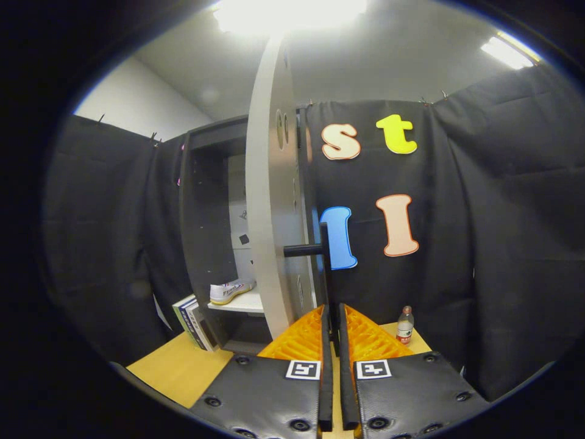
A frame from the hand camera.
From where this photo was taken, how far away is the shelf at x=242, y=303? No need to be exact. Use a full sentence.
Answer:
The estimated depth of the shelf at x=242, y=303 from the camera is 51 cm.
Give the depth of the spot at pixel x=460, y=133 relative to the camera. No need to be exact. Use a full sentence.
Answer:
The camera is separated from the spot at pixel x=460, y=133 by 56 cm.
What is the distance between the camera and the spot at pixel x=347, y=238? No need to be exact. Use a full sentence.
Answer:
The camera is separated from the spot at pixel x=347, y=238 by 69 cm.
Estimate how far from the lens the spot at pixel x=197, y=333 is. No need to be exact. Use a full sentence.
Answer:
Looking through the camera, the spot at pixel x=197, y=333 is about 56 cm away.
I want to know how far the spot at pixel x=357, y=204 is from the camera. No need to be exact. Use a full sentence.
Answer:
The camera sees the spot at pixel x=357, y=204 at a depth of 69 cm.
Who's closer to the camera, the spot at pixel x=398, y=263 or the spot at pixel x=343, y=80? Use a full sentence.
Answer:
Between the spot at pixel x=398, y=263 and the spot at pixel x=343, y=80, the lens is nearest to the spot at pixel x=398, y=263.
